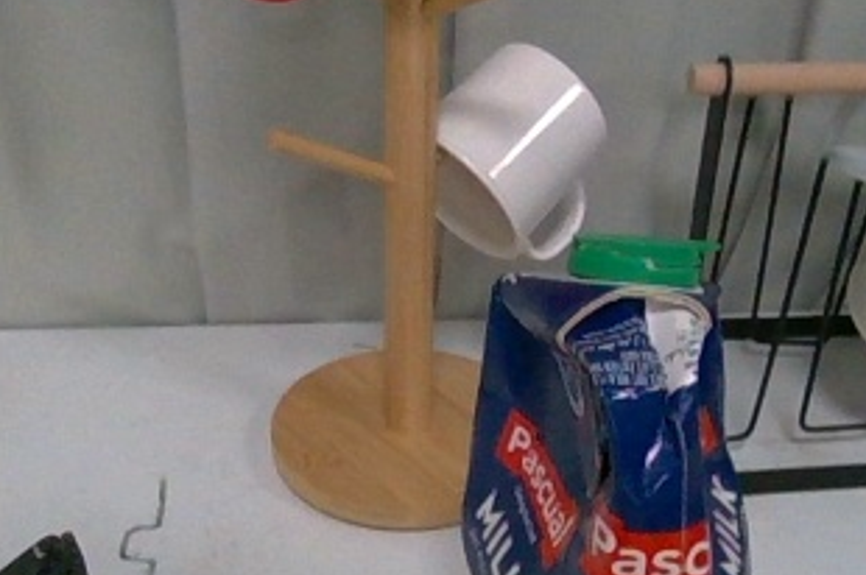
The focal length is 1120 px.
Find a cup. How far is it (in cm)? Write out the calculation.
Pixel: (523, 127)
Endpoints: (520, 46), (520, 255)
Size in pixels = 255 - 46 = 209 px
Physical size ~ 8.8 cm
Distance = focal length * physical size / size in pixels = 1120 * 8.8 / 209 = 47.2 cm
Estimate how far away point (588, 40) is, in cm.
50.7
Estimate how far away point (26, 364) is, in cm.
58.0
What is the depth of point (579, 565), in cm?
24.2
